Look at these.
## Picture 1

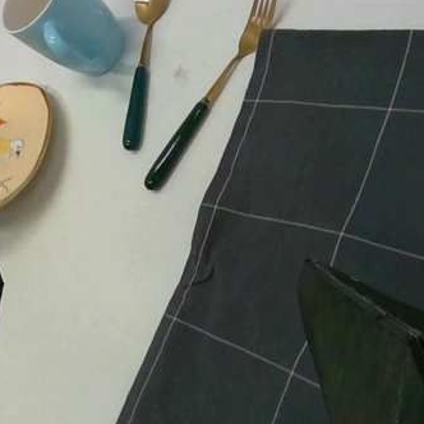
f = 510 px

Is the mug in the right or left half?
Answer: left
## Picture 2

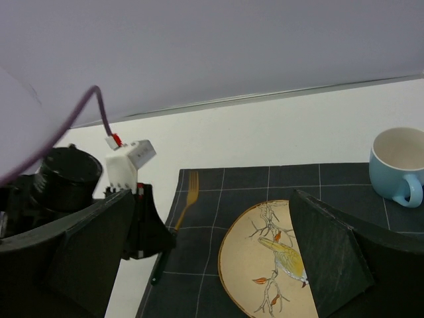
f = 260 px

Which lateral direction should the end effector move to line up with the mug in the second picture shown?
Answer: right
